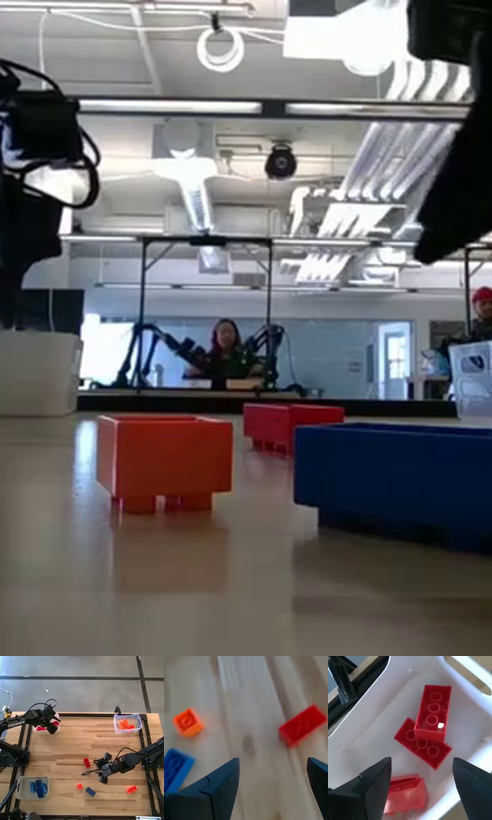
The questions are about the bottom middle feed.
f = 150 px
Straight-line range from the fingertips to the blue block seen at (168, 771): 15.7 centimeters.
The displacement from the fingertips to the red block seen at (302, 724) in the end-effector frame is 4.7 centimeters right, 0.2 centimeters up and 10.3 centimeters forward.
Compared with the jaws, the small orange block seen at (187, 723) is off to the left.
